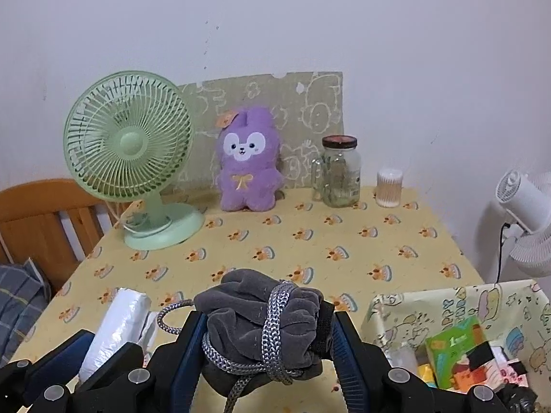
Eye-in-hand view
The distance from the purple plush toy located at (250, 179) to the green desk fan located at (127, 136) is 27.1 cm.
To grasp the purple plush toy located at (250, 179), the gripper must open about 11.8 cm.
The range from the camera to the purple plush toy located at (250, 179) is 58.7 cm.
